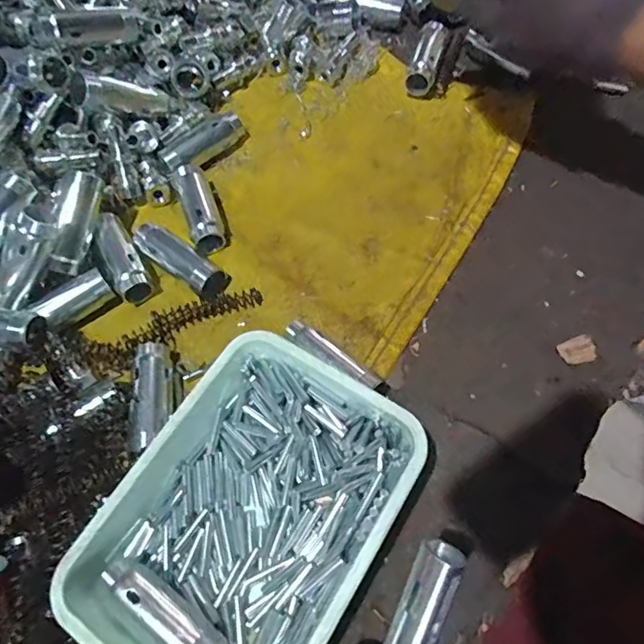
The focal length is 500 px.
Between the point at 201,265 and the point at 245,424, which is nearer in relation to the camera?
the point at 245,424

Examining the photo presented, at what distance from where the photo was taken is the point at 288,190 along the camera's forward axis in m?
0.39

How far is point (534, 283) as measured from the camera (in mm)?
345

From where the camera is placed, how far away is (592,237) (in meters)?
0.36

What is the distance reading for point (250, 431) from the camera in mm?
294

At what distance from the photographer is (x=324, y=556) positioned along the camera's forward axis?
263mm

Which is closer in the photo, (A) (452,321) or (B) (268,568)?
(B) (268,568)

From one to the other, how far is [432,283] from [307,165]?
0.462ft

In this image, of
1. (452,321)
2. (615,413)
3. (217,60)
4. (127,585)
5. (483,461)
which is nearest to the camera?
(127,585)

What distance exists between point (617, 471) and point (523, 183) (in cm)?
66.4

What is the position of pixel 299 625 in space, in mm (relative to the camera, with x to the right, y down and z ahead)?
(-11, 151, 251)

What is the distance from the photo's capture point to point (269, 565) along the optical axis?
269 mm

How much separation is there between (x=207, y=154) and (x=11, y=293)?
0.17 m

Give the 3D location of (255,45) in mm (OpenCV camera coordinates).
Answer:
(-59, -245, 446)

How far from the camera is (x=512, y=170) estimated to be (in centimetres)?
38.3

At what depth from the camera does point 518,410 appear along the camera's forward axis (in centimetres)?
30.5

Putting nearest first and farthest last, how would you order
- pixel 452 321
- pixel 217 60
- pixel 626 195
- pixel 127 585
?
pixel 127 585
pixel 452 321
pixel 626 195
pixel 217 60

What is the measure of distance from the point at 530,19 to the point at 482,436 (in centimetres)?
25.1

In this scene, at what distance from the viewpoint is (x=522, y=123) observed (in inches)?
15.72

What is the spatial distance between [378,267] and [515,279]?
3.74 inches

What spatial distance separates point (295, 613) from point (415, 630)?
0.08 m

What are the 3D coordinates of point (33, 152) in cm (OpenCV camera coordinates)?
(-21.1, -12.4, 36.8)

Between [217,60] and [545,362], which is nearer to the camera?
[545,362]
